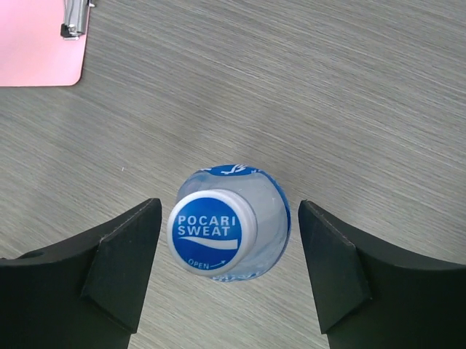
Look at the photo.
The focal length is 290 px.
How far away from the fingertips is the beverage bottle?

approx 3.8 cm

